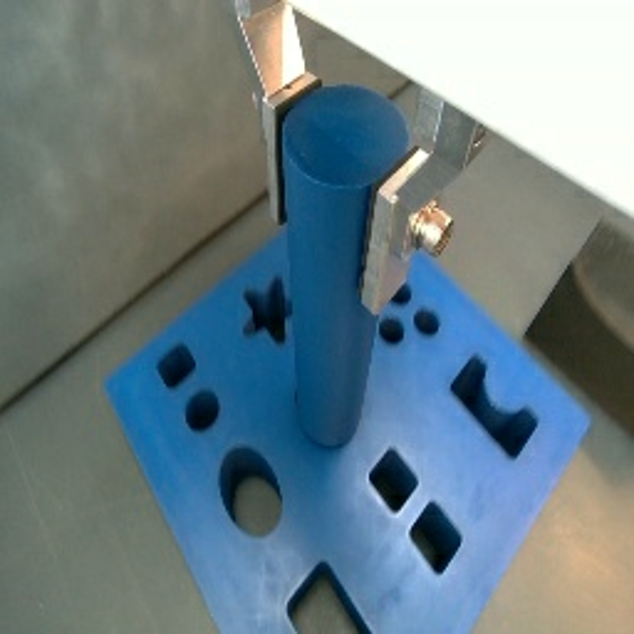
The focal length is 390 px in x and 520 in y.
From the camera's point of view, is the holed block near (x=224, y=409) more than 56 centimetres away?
no
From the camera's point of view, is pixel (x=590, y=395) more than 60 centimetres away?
no
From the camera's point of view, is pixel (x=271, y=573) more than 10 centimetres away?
yes
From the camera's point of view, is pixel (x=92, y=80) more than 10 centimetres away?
yes
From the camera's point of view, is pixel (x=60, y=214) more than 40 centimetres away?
no
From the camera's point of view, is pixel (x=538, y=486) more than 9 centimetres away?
yes
